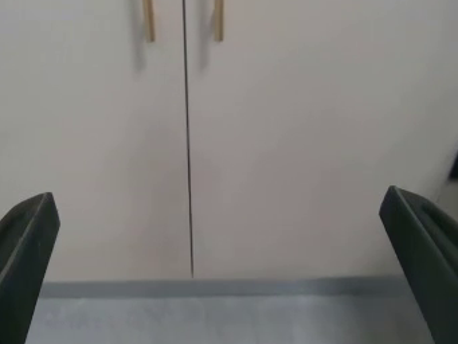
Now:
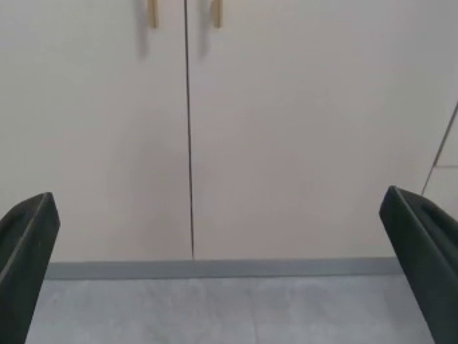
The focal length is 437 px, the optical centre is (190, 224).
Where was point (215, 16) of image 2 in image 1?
[216, 29]
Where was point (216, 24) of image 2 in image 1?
[218, 38]
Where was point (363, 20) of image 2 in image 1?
[373, 32]
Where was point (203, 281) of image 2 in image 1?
[203, 298]
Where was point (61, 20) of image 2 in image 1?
[51, 33]
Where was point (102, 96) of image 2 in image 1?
[96, 111]
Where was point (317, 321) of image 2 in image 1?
[322, 342]
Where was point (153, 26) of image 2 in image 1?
[150, 39]
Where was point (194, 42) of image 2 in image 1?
[193, 55]
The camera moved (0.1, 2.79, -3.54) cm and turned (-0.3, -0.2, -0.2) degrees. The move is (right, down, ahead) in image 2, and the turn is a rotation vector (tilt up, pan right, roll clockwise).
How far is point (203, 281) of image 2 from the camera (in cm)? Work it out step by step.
In image 1: (203, 298)
Lens distortion: small
Corrected for the turn = (203, 298) rotated by (0.3, 0.2, 0.2) degrees = (204, 296)
Parallax in y = 296 - 281 = 15 px
Pixels from centre = 296 - 224 = 72 px
Depth = (focal length * move down - pixels from centre * move ahead) / parallax = (437 * 2.79 - 72 * (-3.54)) / 15 = (1219.23 - (-254.88)) / 15 = 1474.11 / 15 = 98.3 cm
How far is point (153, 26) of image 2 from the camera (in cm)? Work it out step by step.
In image 1: (150, 39)
Lens distortion: small
Corrected for the turn = (150, 39) rotated by (0.3, 0.2, 0.2) degrees = (152, 36)
Parallax in y = 36 - 26 = 10 px
Pixels from centre = 36 - 224 = -188 px
Depth = (focal length * move down - pixels from centre * move ahead) / parallax = (437 * 2.79 - (-188) * (-3.54)) / 10 = (1219.23 - 665.52) / 10 = 553.71 / 10 = 55.4 cm
